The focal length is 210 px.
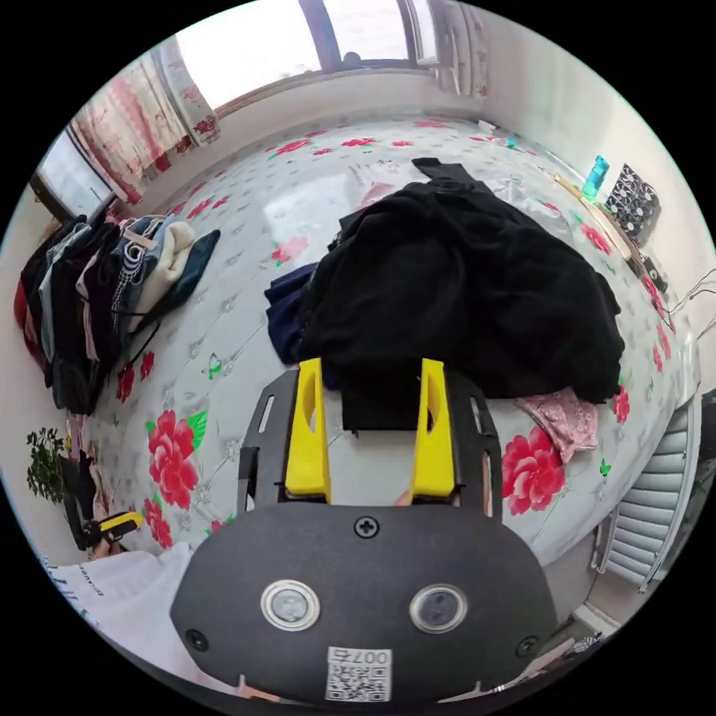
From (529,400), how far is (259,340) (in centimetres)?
50.9

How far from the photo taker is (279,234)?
19.61 inches

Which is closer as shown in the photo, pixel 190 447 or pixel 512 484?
pixel 512 484

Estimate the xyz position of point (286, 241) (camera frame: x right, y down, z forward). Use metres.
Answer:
(-0.193, -0.332, 0.482)

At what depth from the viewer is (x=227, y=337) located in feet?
1.385

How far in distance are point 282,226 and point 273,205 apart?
0.173m

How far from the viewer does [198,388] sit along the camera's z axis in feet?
1.303

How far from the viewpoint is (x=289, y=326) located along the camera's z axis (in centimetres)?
38.0

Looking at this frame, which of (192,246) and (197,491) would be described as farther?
(192,246)

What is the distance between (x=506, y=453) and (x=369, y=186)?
0.758 metres

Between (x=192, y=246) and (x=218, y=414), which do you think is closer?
(x=218, y=414)

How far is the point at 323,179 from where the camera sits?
569 millimetres

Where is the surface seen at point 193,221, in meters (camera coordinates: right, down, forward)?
(-0.824, -0.719, 0.701)

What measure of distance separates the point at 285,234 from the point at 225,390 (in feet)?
1.424

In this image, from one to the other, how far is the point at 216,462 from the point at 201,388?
169 mm

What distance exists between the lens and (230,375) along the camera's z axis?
39.0 cm

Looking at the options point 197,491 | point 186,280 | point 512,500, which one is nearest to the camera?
point 512,500

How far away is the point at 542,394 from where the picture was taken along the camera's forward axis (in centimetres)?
25.6

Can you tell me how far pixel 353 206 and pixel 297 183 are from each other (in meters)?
0.344

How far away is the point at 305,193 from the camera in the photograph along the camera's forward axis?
21.74 inches

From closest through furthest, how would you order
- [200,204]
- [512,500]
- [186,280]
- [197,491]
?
[512,500], [197,491], [186,280], [200,204]

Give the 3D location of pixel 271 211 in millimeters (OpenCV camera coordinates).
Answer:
(-288, -513, 552)

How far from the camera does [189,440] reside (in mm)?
365
